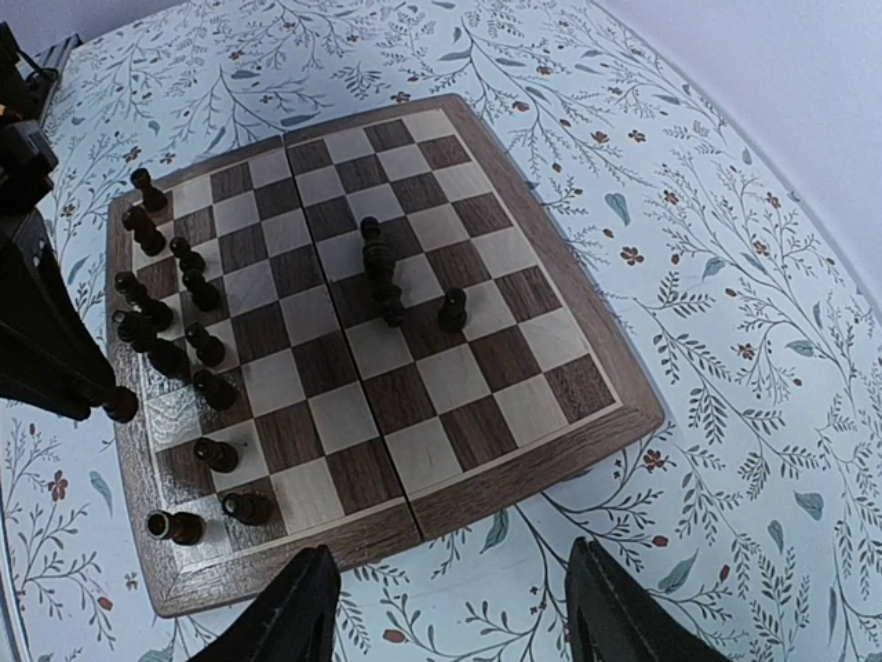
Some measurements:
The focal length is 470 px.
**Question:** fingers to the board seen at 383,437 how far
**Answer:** 13cm from the fingertips.

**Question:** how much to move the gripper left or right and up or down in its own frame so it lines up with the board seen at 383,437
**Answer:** Move 3cm to the left and 5cm down.

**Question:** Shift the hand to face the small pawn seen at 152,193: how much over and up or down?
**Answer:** Shift 20cm to the left and 5cm up.

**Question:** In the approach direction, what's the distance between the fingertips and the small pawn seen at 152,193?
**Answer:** 22cm more.

